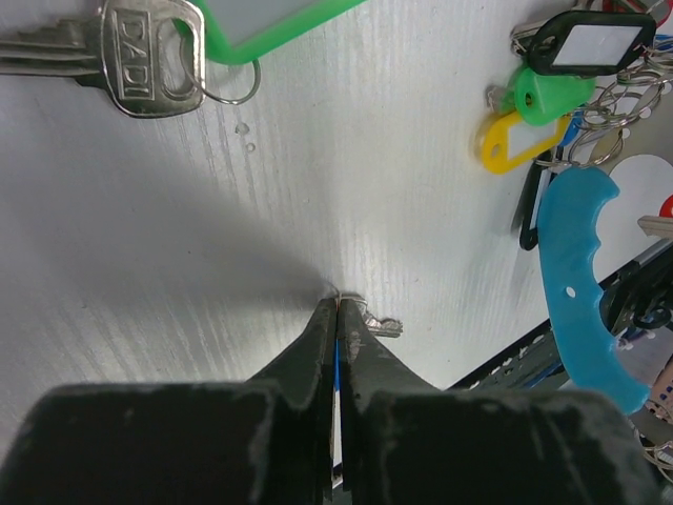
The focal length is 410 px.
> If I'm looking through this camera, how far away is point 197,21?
It's 83mm away.
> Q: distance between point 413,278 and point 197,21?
Straight line: 126mm.
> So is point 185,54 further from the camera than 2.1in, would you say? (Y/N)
Y
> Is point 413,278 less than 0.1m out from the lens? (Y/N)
N
